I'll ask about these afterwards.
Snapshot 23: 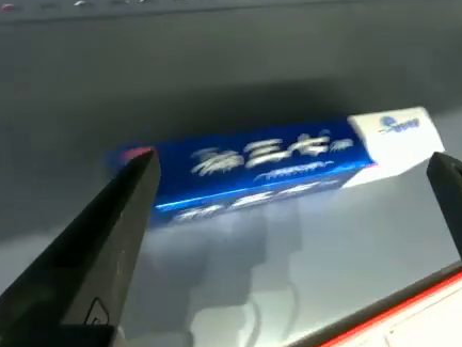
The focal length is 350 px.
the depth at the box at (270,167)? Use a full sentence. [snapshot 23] The distance from the camera to the box at (270,167) is 21.9 cm.
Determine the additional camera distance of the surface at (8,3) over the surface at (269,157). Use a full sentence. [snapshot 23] The extra depth of the surface at (8,3) over the surface at (269,157) is 7.5 cm.
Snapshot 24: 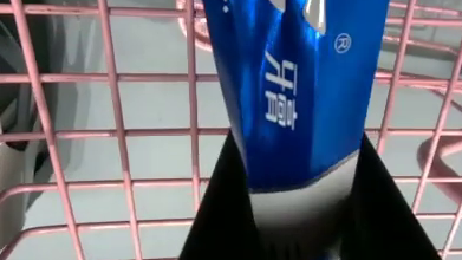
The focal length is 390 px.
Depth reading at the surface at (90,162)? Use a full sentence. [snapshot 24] The range from the camera to the surface at (90,162) is 85.3 cm.
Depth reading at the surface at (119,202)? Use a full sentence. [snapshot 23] The surface at (119,202) sits 10.3 cm from the camera.
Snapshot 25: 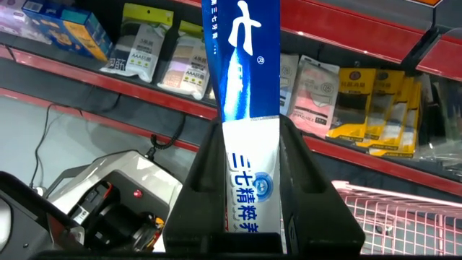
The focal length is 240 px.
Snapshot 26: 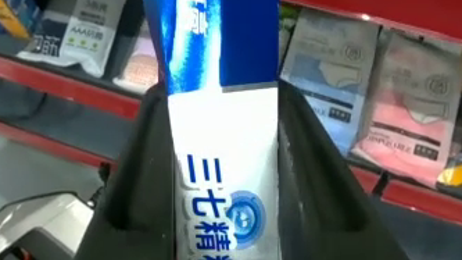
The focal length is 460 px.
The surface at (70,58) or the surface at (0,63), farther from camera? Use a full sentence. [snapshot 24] Measured from the camera, the farther of the surface at (70,58) and the surface at (0,63) is the surface at (70,58).
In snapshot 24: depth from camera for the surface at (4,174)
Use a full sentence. The z-distance from the camera to the surface at (4,174) is 63.6 cm.
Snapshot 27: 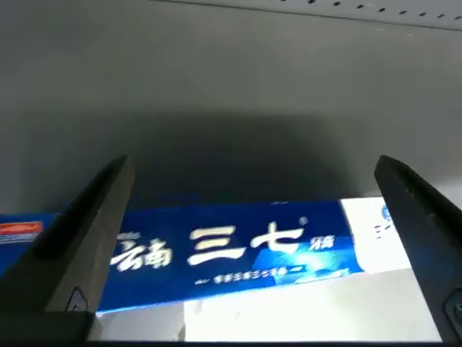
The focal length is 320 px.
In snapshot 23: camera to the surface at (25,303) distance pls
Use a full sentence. Seen from the camera, the surface at (25,303) lies at a depth of 7.3 cm.
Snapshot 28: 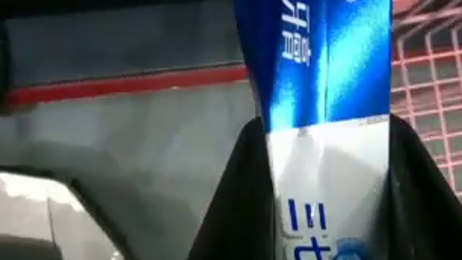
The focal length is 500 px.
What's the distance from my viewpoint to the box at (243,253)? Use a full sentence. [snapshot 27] The camera's distance to the box at (243,253) comes out to 14.8 cm.
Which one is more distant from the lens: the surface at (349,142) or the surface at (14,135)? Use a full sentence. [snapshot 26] Of the surface at (349,142) and the surface at (14,135), the one sitting further away is the surface at (14,135).
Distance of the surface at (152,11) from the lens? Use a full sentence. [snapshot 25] The surface at (152,11) has a depth from the camera of 71.5 cm.
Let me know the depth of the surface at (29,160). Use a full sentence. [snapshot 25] Relative to the camera, the surface at (29,160) sits at a depth of 112.4 cm.
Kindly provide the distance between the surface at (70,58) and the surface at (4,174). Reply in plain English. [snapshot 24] Straight-line distance, the surface at (70,58) to the surface at (4,174): 25.0 cm.
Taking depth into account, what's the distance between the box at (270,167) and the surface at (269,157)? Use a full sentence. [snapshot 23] As the crow flies, the box at (270,167) to the surface at (269,157) is 0.7 cm.
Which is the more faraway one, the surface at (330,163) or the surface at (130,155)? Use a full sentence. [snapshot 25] Of the surface at (330,163) and the surface at (130,155), the one with the larger depth is the surface at (330,163).
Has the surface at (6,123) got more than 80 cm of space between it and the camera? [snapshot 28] Yes
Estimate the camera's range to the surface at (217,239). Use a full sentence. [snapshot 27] From where the picture was taken, the surface at (217,239) is about 14.7 cm away.
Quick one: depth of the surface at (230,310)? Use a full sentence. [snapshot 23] The image puts the surface at (230,310) at a depth of 23.4 cm.
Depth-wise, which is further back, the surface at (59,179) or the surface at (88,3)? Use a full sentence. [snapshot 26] Of the surface at (59,179) and the surface at (88,3), the one with the larger depth is the surface at (59,179).
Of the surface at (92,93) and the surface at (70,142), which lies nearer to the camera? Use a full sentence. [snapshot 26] Comparing how far the surface at (92,93) and the surface at (70,142) are from the camera, the nearer is the surface at (92,93).
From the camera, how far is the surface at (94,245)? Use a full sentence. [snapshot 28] Relative to the camera, the surface at (94,245) sits at a depth of 74.5 cm.
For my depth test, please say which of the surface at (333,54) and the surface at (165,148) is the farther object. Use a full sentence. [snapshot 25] Of the surface at (333,54) and the surface at (165,148), the one farther from the camera is the surface at (165,148).
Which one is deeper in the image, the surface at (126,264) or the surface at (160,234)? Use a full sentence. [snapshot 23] In terms of distance to the camera, between the surface at (160,234) and the surface at (126,264) the larger belongs to the surface at (160,234).
